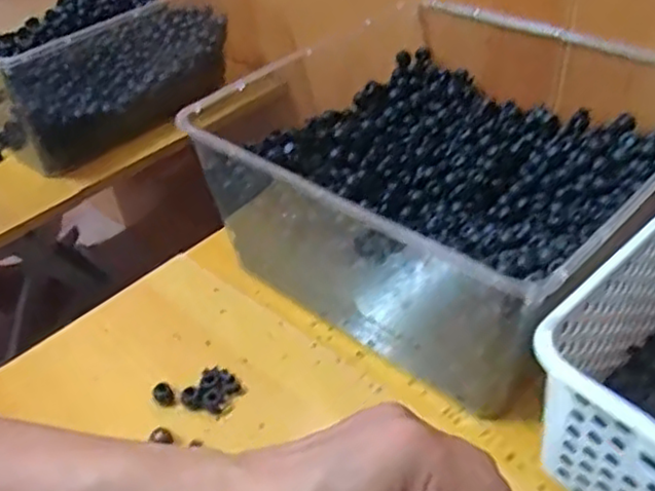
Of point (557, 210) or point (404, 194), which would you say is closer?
point (557, 210)

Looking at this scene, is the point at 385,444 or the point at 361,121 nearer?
the point at 385,444

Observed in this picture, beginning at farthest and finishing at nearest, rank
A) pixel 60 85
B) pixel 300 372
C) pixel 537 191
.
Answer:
pixel 60 85, pixel 537 191, pixel 300 372

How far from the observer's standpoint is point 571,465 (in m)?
0.407

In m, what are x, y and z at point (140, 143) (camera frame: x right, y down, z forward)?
(-0.208, -0.114, 0.769)

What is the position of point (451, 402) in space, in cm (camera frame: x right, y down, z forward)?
(8.3, 10.6, 48.4)

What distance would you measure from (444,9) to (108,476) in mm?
523

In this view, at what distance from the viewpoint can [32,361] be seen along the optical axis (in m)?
0.521

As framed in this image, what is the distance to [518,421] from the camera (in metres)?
0.477

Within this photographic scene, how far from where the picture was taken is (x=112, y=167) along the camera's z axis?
28.80 inches

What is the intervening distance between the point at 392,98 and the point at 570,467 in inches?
14.49

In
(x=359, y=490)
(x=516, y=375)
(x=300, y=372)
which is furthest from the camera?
(x=300, y=372)

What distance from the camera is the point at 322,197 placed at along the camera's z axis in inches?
17.00

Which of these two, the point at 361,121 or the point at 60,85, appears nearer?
the point at 361,121

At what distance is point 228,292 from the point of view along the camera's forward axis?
574 mm

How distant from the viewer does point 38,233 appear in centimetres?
97.5

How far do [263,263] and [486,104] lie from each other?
0.260 meters

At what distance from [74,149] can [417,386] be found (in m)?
0.497

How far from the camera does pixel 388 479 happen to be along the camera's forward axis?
0.286 metres

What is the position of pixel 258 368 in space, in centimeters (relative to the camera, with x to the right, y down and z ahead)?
(-5.1, 9.0, 51.6)

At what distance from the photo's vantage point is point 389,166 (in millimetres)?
622

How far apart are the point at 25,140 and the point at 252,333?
38.6 cm

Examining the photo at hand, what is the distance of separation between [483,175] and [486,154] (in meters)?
0.022
